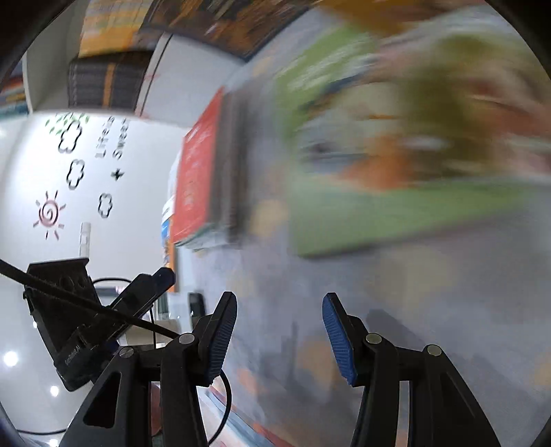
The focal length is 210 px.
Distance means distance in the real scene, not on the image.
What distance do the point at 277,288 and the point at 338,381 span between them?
10.6cm

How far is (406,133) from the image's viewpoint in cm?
10.8

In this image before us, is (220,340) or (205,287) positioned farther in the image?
(205,287)

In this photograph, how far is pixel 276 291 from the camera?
204 millimetres

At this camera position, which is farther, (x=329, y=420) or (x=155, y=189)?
(x=155, y=189)

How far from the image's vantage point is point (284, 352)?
193 mm

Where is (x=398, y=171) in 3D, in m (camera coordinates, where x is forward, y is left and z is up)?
(0.115, -0.077, 0.046)

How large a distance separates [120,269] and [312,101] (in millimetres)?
1566

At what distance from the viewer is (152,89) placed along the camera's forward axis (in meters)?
0.328

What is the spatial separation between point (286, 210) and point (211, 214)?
0.083 m

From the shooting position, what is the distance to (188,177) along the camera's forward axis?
0.964 ft

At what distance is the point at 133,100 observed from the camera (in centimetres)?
34.9

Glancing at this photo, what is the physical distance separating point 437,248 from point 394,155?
0.065 m

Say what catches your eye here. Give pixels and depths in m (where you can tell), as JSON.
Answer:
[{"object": "red book", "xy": [197, 164], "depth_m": 0.267}, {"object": "white wall", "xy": [85, 164]}, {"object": "green book", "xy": [395, 171], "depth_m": 0.116}, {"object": "table", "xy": [395, 309], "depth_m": 0.117}]

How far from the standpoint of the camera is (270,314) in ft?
0.686

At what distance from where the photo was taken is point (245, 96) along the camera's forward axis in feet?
0.922

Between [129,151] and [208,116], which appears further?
[129,151]

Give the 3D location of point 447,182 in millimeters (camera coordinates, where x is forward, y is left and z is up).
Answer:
(92, -100, 36)
